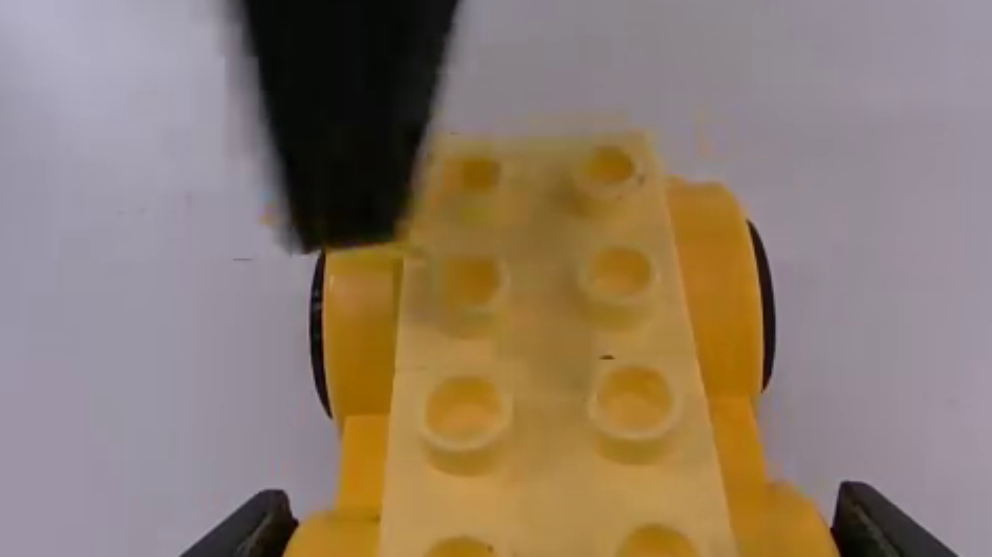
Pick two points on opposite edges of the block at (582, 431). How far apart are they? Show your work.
Physical size ≈ 3.1 cm
Edges: (389, 431), (711, 431)
Size in pixels = 711 - 389 = 322 px
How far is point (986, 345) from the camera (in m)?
0.131
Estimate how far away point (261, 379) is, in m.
0.132
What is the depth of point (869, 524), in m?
0.080
